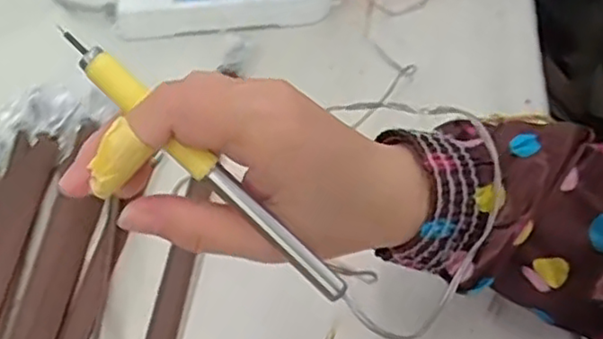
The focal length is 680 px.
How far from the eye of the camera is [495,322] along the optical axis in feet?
1.167

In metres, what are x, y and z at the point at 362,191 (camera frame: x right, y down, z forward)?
(0.023, 0.009, 0.261)

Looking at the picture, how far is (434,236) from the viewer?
0.282 metres

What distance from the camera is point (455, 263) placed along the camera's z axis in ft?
0.975

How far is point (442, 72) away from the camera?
51.1cm

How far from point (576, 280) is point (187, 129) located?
0.628 feet

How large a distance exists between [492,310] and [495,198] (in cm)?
9.6

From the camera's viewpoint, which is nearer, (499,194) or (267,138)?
(267,138)

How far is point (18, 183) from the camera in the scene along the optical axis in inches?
18.12

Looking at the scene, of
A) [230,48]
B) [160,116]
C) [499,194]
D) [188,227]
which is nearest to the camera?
[160,116]

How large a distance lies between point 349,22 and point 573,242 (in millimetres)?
322

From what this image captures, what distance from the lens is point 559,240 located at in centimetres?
30.1

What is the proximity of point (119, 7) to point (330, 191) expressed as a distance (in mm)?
397

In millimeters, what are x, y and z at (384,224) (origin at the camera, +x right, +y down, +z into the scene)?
(33, 22, 269)

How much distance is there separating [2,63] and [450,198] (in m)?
0.448

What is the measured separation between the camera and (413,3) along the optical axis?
1.927 ft

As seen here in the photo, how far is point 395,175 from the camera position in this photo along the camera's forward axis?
27.9 centimetres

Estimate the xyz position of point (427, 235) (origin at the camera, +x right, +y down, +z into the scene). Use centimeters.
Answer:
(5.2, 2.7, 28.1)

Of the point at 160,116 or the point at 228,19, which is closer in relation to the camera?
the point at 160,116

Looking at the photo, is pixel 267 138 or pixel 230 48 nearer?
pixel 267 138

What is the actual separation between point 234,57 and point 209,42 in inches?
1.46

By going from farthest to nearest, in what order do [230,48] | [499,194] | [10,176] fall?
[230,48], [10,176], [499,194]

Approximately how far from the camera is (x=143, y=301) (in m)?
0.390
